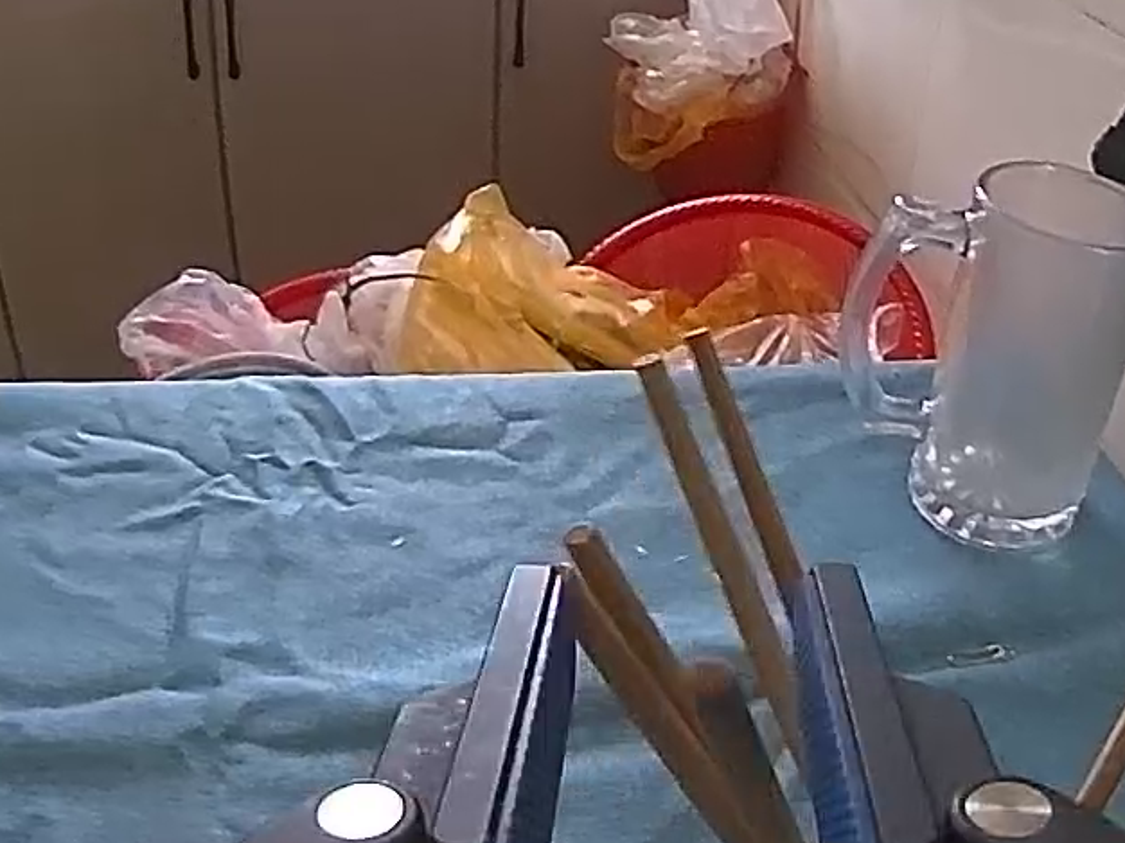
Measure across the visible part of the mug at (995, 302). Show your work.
True span ≈ 16.2 cm
Endpoints: (926, 518), (1041, 162)
Span in pixels = √((1041 - 926)² + (518 - 162)²) = 374 px
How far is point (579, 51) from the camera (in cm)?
139.1
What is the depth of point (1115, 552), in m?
0.462
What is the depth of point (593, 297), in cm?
88.3
